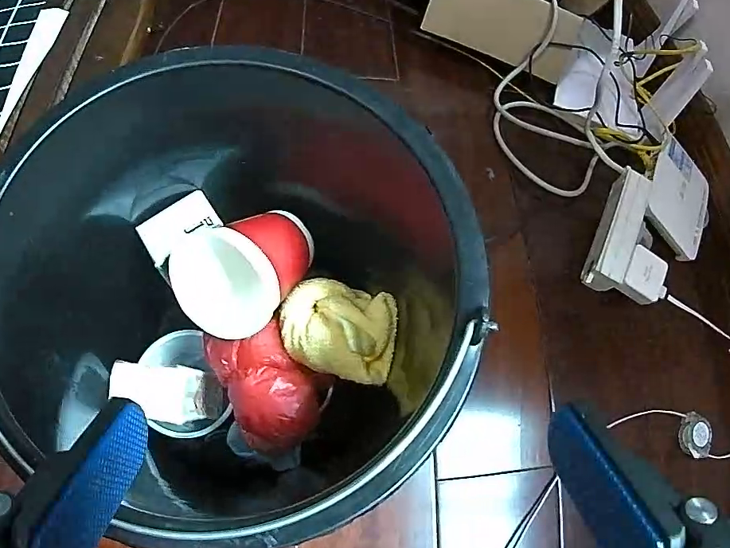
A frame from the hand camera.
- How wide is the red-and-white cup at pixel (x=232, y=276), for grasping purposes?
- 8.9 centimetres.
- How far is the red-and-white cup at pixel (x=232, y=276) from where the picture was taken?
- 29.4 centimetres.
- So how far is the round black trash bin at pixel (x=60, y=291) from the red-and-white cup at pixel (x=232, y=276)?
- 10.8 centimetres.
